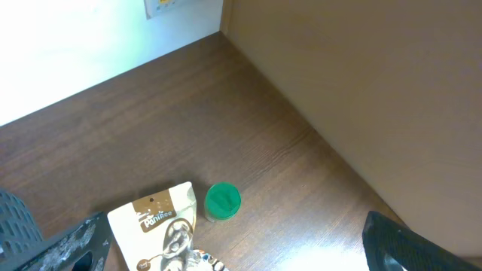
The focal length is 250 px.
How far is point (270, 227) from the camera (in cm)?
52.6
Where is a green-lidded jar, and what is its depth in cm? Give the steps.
Position in the image: (223, 196)
Edge pixels: (221, 183), (224, 220)
Size in pixels = √((224 − 221)² + (220 − 183)²) = 37 px
Real size ≈ 6.6 cm
Depth = focal length × real size / size in pixels = 250 × 6.6 / 37 = 44.6 cm
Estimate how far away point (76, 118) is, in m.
0.549
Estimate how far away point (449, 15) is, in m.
0.345
